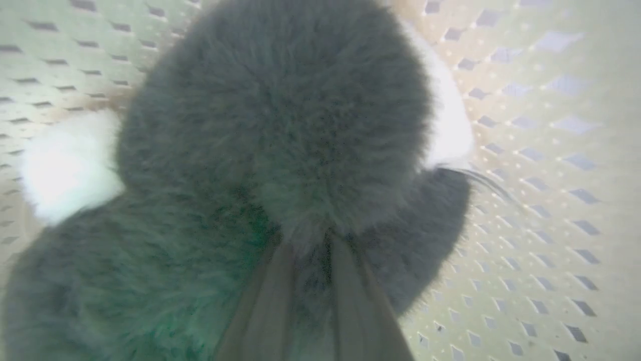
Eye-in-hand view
the surface at (563, 140) depth estimate:
8.2 cm.
camera-to-surface at (507, 231) distance:
11.8 cm.
which nearer the surface at (580, 61) or the surface at (545, 307):
The surface at (580, 61).
